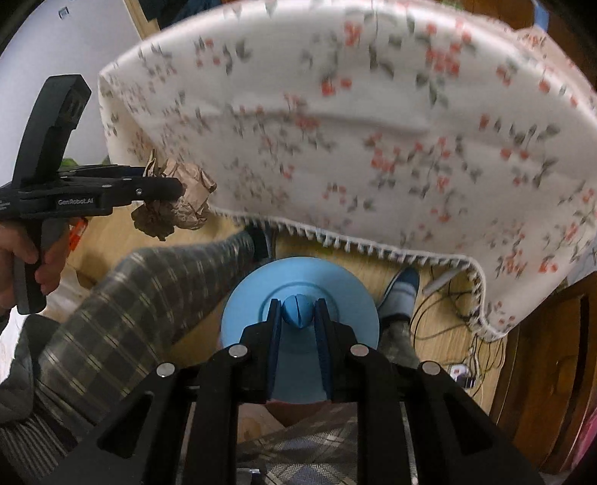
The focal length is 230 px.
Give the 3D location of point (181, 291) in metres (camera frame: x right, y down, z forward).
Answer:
(-0.215, 0.089, 0.388)

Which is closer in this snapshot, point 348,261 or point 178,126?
point 178,126

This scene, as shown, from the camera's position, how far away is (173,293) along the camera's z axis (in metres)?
0.36

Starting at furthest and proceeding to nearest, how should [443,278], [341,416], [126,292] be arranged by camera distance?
1. [443,278]
2. [126,292]
3. [341,416]

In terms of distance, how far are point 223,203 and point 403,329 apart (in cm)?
53.4

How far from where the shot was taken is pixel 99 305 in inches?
9.48

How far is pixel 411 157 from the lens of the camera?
21.3 cm

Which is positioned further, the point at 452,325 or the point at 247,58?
the point at 452,325

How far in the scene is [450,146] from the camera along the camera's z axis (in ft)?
0.57

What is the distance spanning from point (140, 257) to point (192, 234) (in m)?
0.62

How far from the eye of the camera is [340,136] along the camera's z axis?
234 millimetres

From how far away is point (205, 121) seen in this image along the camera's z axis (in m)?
0.29

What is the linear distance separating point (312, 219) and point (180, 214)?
27.4cm

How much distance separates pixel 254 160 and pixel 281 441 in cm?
39.3

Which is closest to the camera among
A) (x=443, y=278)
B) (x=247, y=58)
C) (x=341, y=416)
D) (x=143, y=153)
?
(x=247, y=58)

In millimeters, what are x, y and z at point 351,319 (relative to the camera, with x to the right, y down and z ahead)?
(31, 44, 128)

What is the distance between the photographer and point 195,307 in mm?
441

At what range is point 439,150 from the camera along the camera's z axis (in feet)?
0.61

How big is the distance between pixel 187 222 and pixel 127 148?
410 mm

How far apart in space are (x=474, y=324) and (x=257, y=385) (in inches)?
16.42

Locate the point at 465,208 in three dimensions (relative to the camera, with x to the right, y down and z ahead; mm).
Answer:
(203, -43, 231)

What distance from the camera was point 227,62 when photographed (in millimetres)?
187
